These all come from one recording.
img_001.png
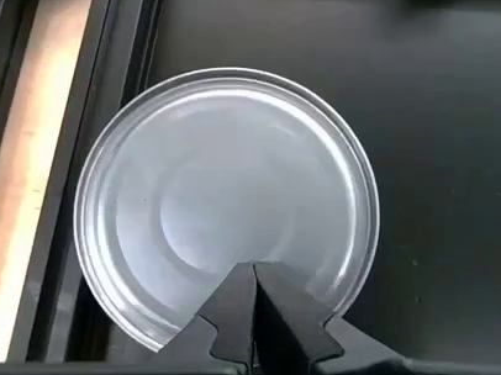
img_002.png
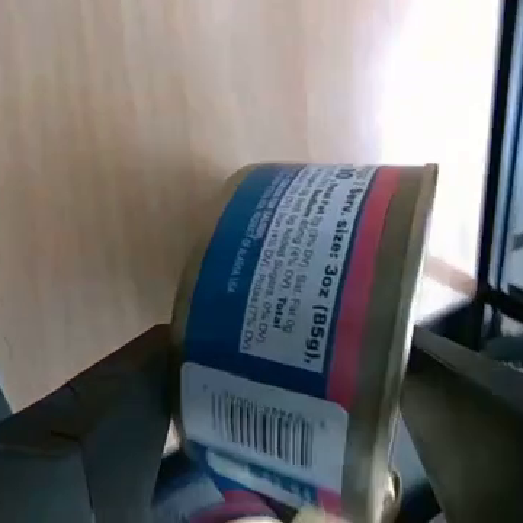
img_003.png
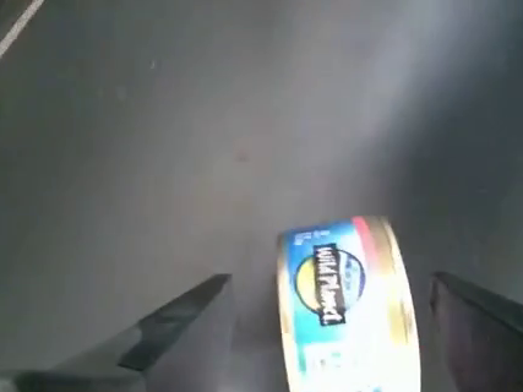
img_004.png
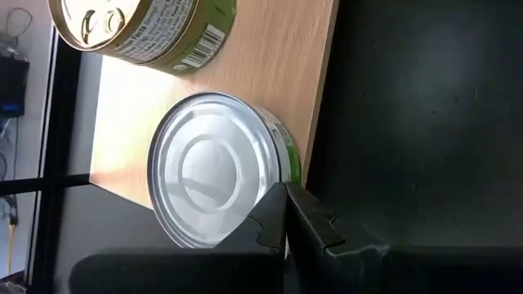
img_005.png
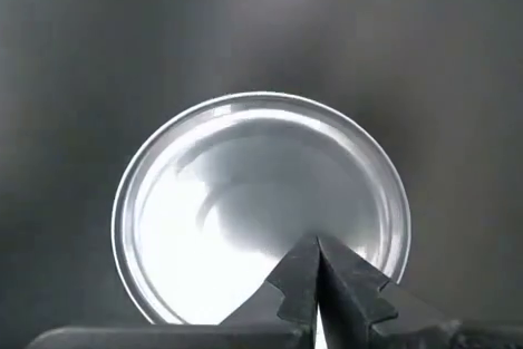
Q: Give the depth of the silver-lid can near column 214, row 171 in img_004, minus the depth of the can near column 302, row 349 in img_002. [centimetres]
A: 5.8
